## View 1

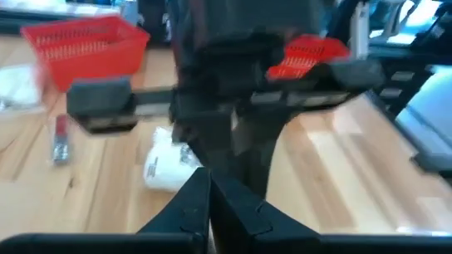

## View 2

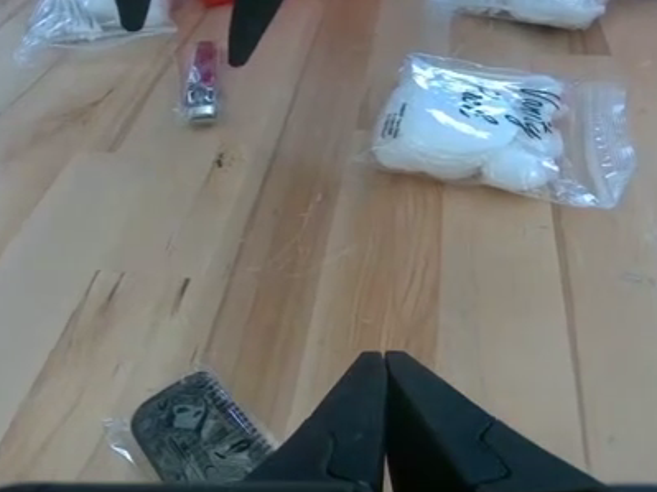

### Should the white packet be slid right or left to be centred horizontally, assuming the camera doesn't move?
Left.

